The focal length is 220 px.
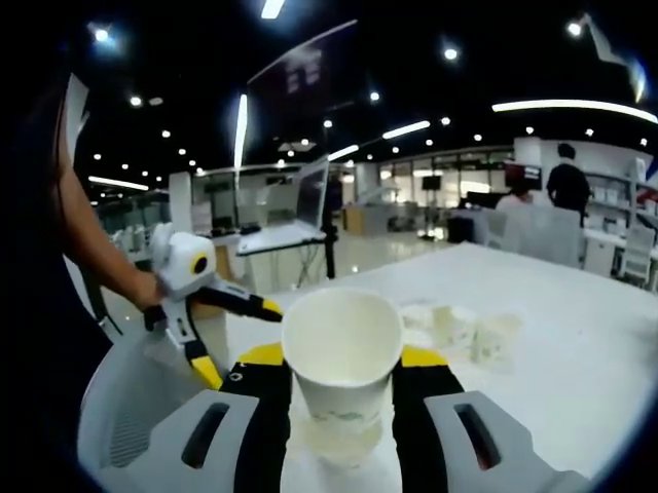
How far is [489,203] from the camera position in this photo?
149.99 inches

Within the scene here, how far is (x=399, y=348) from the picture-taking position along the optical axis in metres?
0.086

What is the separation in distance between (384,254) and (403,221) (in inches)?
74.98

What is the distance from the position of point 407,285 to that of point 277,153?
594.3cm

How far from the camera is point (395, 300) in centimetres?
54.1

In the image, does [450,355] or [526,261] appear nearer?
[450,355]

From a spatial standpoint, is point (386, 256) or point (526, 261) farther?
point (386, 256)

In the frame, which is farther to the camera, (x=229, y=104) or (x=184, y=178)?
(x=184, y=178)

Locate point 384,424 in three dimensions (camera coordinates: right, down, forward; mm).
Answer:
(54, 217, 199)

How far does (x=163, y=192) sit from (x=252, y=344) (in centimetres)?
686.5

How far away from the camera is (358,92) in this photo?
0.485 m

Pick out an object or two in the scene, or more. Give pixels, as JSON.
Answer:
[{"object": "white mesh chair", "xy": [129, 411]}, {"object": "standing cup", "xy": [337, 439]}, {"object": "white paper cup", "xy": [343, 347]}]

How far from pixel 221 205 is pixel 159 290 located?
21.244 feet

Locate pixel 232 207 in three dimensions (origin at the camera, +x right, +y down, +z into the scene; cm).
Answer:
(-310.0, -119.4, 568.9)

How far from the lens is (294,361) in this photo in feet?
0.266

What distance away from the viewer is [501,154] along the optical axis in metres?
3.899

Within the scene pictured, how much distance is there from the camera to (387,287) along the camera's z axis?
0.624m

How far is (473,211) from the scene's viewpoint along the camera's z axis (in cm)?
381.7
